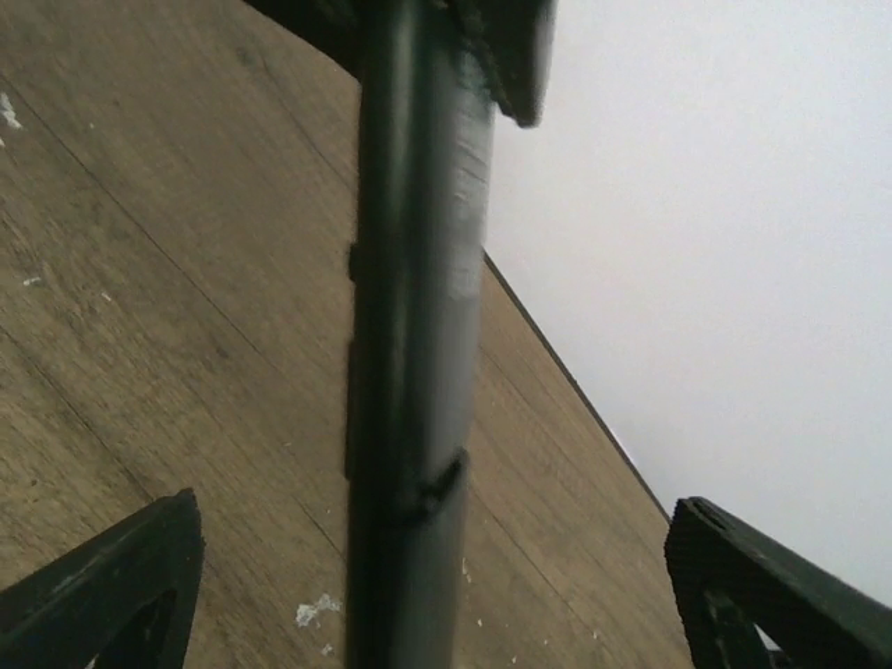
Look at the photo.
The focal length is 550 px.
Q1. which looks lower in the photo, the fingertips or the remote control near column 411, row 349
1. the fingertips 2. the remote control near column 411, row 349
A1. 1.

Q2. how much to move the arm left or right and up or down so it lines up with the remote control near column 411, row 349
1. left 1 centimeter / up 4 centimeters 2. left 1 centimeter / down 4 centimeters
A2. 1.

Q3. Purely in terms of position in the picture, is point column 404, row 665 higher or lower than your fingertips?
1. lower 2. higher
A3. 1.

